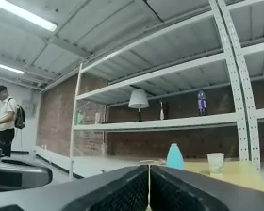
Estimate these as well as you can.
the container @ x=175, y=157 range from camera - 1.9 ft.
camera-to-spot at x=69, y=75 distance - 12.5 ft.
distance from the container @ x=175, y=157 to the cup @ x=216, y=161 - 0.6 ft.
